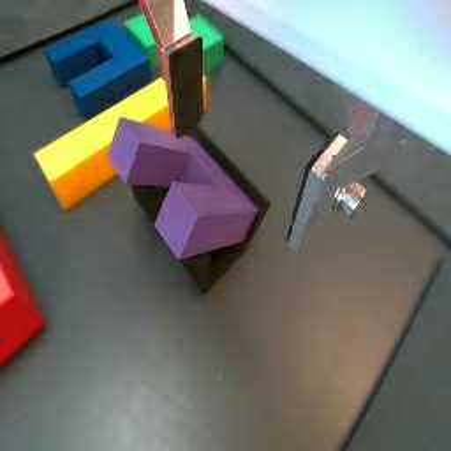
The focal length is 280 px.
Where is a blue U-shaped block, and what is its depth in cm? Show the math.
Pixel: (101, 67)
Opposite edges: (62, 86), (133, 44)
Apparent size = sqrt((133 - 62)**2 + (86 - 44)**2) = 82 px
Actual size ~ 10.8 cm
Depth = focal length * actual size / apparent size = 280 * 10.8 / 82 = 36.9 cm
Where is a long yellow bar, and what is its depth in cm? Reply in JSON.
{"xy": [74, 164], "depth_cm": 27.4}
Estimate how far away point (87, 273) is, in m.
0.265
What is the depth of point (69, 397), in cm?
21.9
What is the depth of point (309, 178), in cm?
11.1
